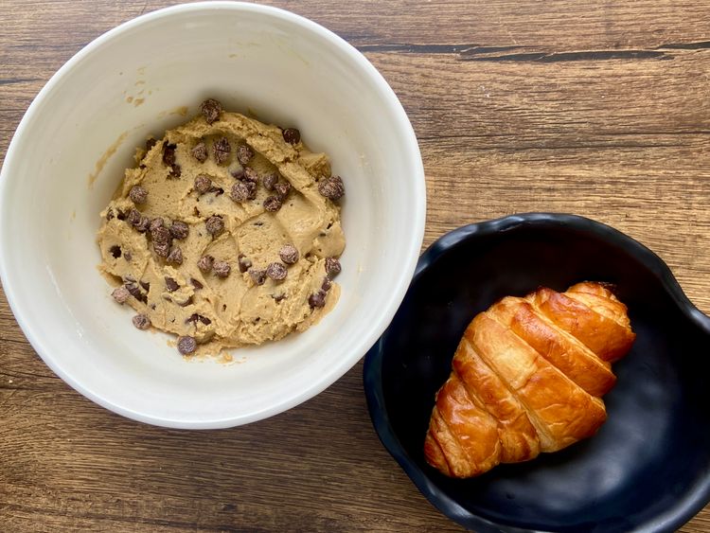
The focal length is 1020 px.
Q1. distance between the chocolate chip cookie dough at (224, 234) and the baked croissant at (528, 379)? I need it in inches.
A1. 6.9 in or so.

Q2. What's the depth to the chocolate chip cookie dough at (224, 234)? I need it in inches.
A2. Close to 21.0 in.

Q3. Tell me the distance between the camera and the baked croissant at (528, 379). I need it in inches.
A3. 20.7 in from the camera.

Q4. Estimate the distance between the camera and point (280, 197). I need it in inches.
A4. I'd estimate 20.9 in.

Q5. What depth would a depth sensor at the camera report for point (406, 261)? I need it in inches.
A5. 18.5 in from the camera.

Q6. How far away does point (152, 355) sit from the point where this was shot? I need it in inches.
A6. I'd estimate 20.6 in.

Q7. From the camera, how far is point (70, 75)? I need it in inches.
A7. It's roughly 18.8 in from the lens.

